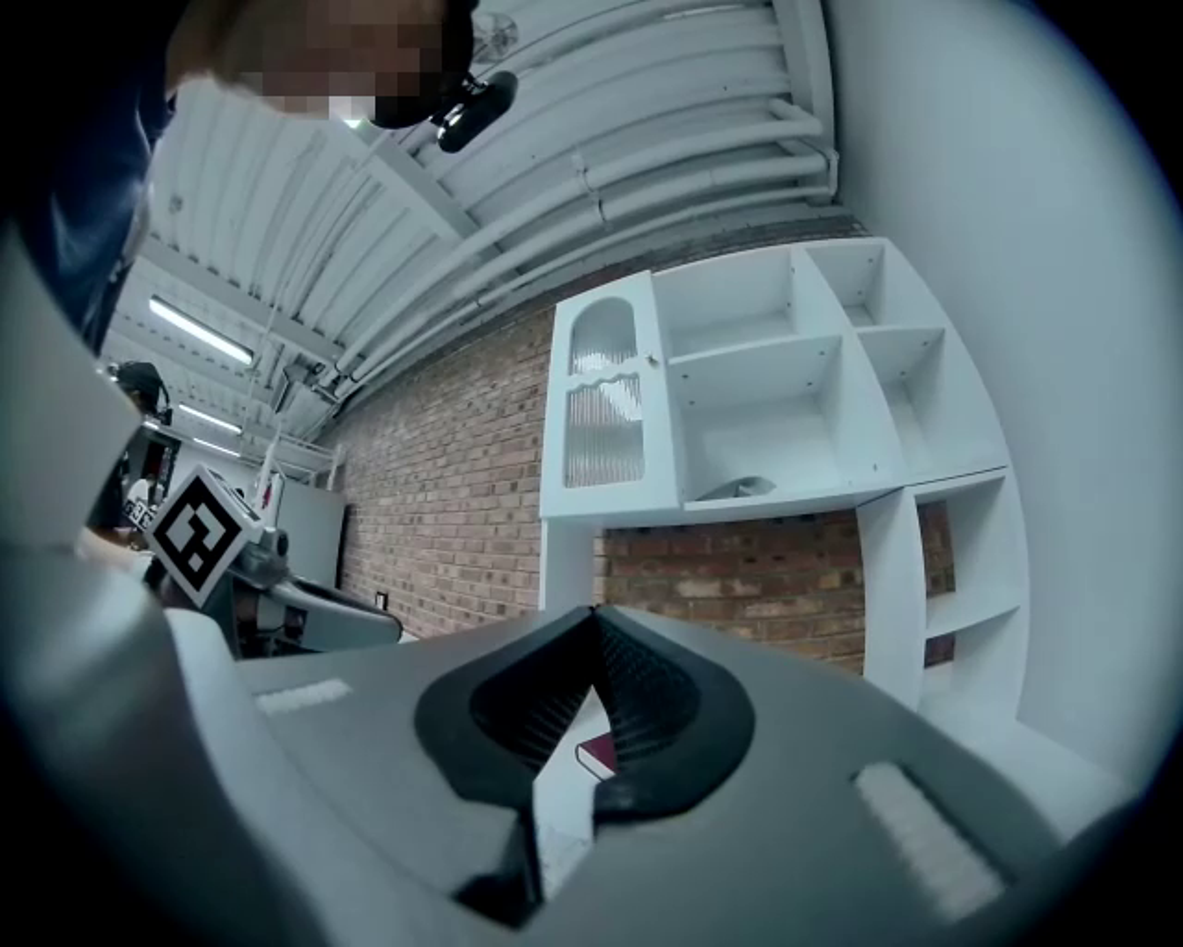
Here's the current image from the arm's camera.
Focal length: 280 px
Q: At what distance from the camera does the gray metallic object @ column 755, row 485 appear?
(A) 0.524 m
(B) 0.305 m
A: (A) 0.524 m
